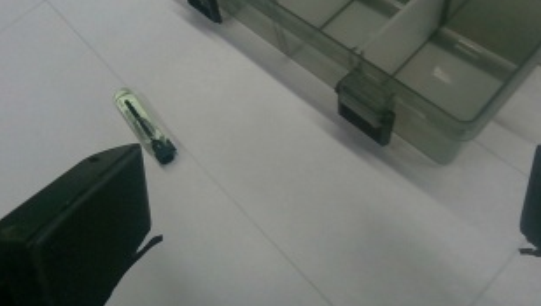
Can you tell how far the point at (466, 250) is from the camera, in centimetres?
14.3
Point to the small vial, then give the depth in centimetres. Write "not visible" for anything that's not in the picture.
(144, 126), 19.4 centimeters
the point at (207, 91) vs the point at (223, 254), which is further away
point at (207, 91)
